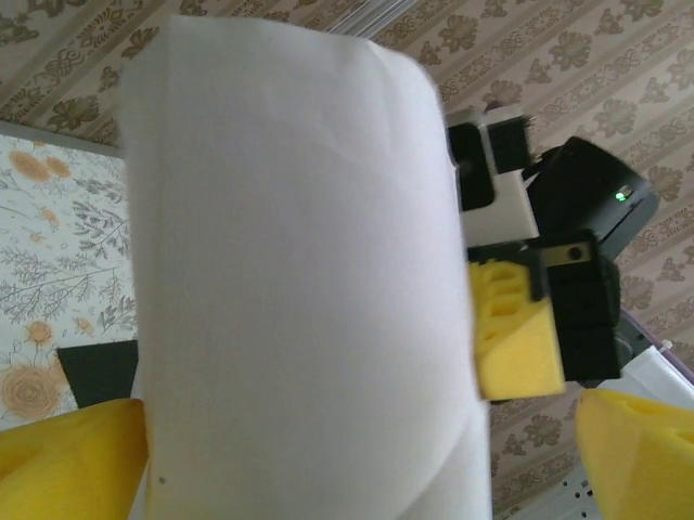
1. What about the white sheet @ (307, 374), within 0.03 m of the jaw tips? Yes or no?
Yes
